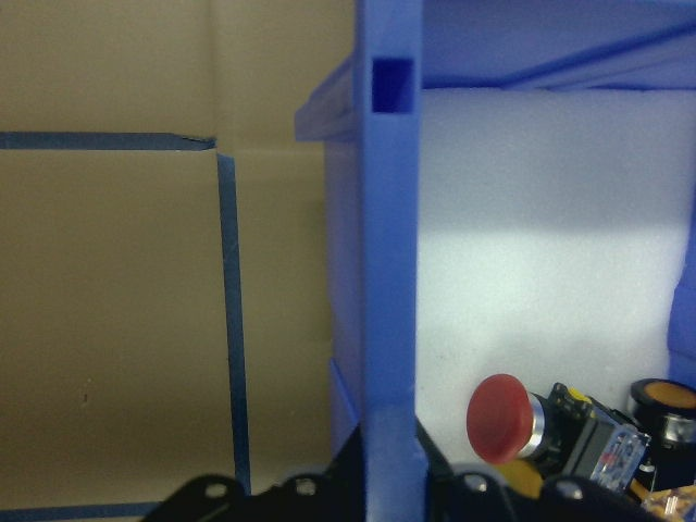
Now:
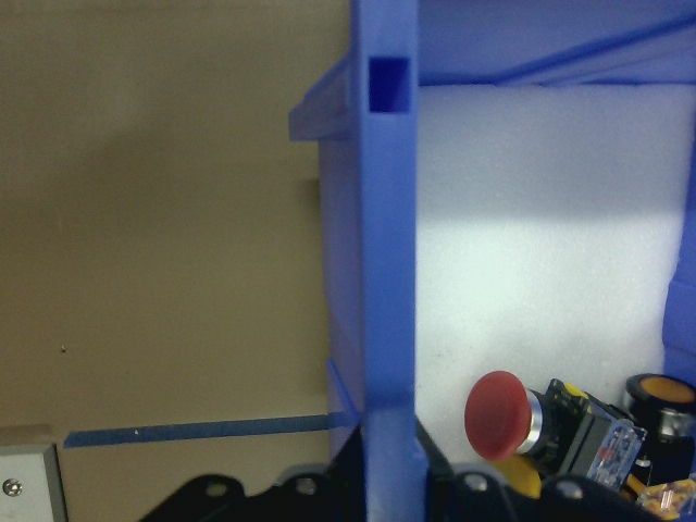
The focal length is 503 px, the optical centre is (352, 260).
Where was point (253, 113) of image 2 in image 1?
out of view
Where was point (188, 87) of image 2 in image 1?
out of view
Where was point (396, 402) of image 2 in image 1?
moved
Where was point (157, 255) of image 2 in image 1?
out of view
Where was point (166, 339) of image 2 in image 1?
[5, 36]
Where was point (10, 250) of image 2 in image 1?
out of view
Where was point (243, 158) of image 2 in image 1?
out of view
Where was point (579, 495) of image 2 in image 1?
on the gripper
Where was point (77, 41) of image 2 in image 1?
out of view
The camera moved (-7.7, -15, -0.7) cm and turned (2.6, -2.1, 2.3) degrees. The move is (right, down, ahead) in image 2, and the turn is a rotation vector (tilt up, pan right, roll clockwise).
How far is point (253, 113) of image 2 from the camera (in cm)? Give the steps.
In image 1: out of view, so can't triangulate
Depth: about 28.0 cm
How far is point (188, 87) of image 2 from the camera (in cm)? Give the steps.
In image 1: out of view, so can't triangulate
Depth: about 27.5 cm
